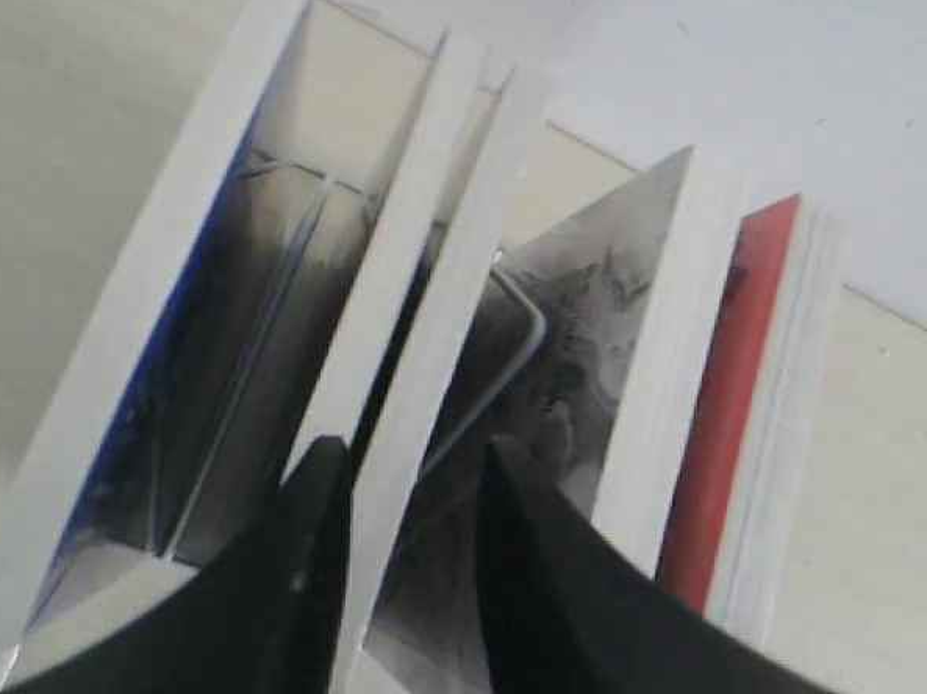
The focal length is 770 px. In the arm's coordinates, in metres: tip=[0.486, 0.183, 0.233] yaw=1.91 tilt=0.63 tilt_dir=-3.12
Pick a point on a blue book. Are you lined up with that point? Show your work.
Blue book: pixel (127, 414)
Where the gripper would land, going straight down: (382, 486)
Error right in the image ≈ -0.049 m
Error up in the image ≈ 0.013 m
Image right, in the arm's axes = (cos(yaw), sin(yaw)) = (cos(1.91), sin(1.91)) = (-0.333, 0.943)
Image up, in the arm's axes = (-sin(yaw), cos(yaw)) = (-0.943, -0.333)
Move = error right × image right + error up × image up = -0.049 × (-0.333, 0.943) + 0.013 × (-0.943, -0.333) = (0.004, -0.051) m
Target = tip + move = (0.486, 0.183) + (0.004, -0.051) = (0.490, 0.132) m
Length of the move = √(0.004² + (-0.051)²) = 0.051 m
Lined up (within 0.02 m)? 0.051 ≥ 0.02, so no
